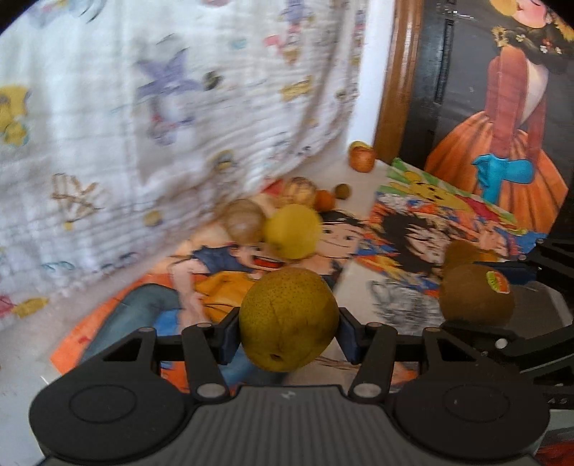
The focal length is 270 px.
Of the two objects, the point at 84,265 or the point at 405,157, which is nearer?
the point at 84,265

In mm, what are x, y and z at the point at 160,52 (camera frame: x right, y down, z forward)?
(-75, -114, 110)

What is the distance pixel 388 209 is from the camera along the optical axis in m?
0.409

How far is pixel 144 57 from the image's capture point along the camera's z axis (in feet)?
0.337

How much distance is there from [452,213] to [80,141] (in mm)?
505

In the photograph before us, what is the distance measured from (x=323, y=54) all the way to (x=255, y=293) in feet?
1.036

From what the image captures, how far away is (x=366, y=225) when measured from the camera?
1.147 ft

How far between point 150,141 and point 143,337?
0.382 feet

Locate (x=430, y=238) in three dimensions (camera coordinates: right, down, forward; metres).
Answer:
(0.205, -0.014, 0.350)

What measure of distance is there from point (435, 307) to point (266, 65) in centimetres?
28.0

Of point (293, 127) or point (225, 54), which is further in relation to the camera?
point (293, 127)

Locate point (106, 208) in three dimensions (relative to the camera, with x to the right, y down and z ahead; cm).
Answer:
(-10.8, -2.3, 12.8)

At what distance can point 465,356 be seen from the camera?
7.0 cm

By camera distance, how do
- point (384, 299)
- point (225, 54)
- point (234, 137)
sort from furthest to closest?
point (384, 299)
point (234, 137)
point (225, 54)

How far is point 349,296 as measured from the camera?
22.7 cm

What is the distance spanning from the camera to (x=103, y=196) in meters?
0.123

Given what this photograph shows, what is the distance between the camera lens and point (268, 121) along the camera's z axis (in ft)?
0.807

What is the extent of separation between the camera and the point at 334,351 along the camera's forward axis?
18.2 centimetres

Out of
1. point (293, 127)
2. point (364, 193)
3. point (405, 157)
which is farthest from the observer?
point (405, 157)

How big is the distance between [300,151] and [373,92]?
37.9cm

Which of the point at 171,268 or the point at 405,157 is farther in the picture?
the point at 405,157

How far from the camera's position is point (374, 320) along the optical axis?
0.685 feet

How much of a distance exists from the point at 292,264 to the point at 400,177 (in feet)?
1.437
